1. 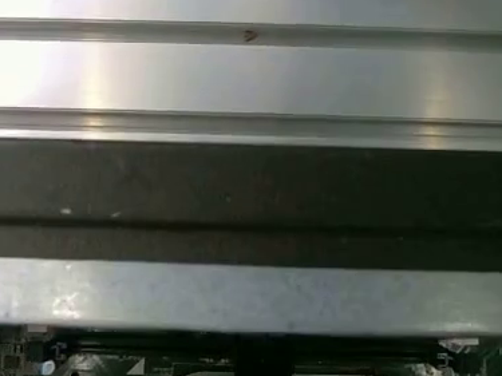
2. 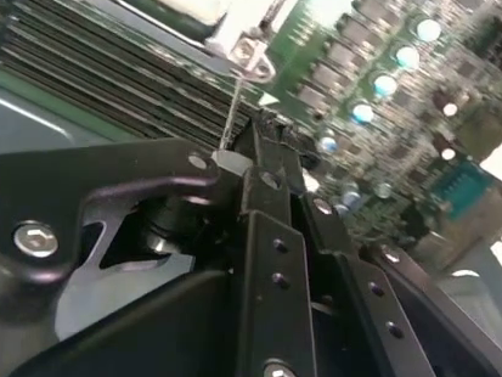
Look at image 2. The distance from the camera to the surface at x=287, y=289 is 8.2 centimetres.
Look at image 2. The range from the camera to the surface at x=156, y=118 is 21.1 centimetres.
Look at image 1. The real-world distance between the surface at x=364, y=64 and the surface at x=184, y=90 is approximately 8.0 centimetres.
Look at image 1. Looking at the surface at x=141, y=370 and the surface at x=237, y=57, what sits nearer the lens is the surface at x=141, y=370.
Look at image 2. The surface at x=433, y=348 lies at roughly 10.1 centimetres from the camera.
